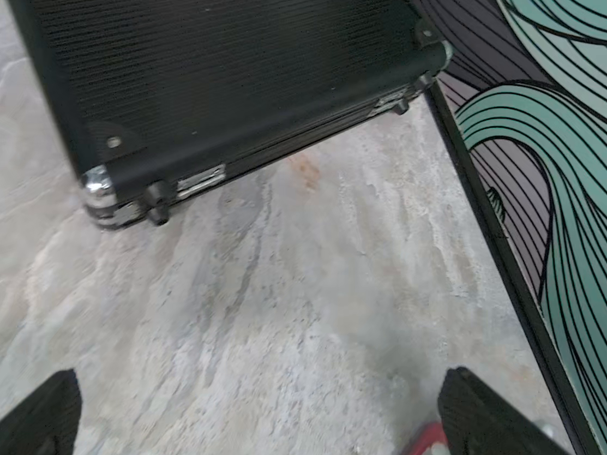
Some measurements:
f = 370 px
Homework: in the wrist camera image, how far above or below the gripper axis is the black case at x=212, y=31?
1: down: 0.060 m
2: up: 0.060 m
2
what is distance of the black case at x=212, y=31 to the camera
1: 0.166 m
2: 0.254 m
3: 0.388 m
2
Looking at the gripper, is the black case at x=212, y=31 off to its left or its right?
1: right
2: left
2
